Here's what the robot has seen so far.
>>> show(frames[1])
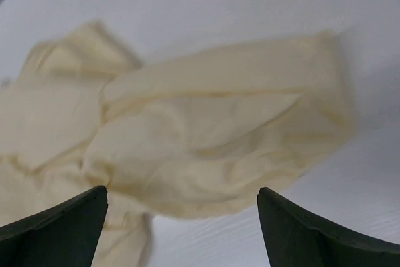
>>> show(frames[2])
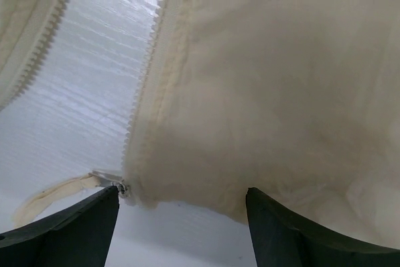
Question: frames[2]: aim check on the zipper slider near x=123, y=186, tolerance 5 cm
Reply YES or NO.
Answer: YES

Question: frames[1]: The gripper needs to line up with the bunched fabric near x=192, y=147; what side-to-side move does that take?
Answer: The lateral shift required before the jaws line up with the bunched fabric near x=192, y=147 is 0.6 cm to the right.

